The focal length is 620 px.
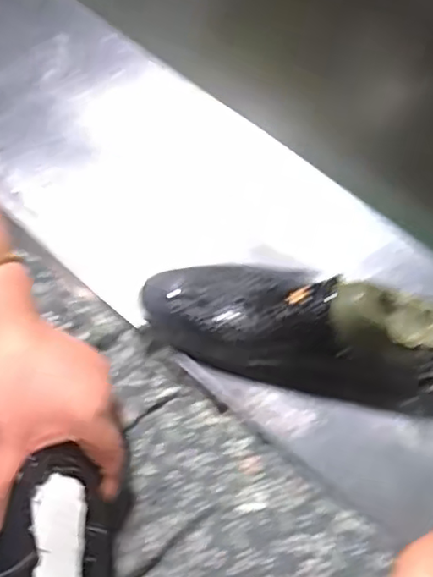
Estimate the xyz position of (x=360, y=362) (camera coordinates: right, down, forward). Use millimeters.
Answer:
(110, 56, 479)

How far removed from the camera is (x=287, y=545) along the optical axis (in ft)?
1.448

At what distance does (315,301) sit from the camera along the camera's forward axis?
0.463m

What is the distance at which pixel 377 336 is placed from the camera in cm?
46.0

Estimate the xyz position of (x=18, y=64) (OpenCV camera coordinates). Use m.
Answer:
(-0.208, -0.235, 0.627)

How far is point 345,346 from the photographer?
46.2 cm

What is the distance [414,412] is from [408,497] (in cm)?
6.7

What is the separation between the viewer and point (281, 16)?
2.755 feet

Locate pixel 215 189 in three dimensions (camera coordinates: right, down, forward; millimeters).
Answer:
(-1, -98, 598)

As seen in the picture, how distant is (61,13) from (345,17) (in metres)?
0.388

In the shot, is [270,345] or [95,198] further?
[95,198]

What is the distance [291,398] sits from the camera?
20.51 inches

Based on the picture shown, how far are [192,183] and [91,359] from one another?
0.823ft

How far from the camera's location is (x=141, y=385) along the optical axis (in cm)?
48.8

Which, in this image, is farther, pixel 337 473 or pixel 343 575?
pixel 337 473

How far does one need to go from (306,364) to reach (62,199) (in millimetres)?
278

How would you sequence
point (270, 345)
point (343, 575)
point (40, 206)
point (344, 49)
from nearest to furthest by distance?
point (343, 575)
point (270, 345)
point (40, 206)
point (344, 49)

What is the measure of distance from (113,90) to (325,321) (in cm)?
32.8

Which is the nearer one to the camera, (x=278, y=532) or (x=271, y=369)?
(x=278, y=532)

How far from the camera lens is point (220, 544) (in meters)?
0.442

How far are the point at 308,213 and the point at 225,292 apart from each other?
0.139m

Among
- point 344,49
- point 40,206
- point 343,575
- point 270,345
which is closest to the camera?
point 343,575

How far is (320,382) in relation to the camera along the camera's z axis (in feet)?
1.681
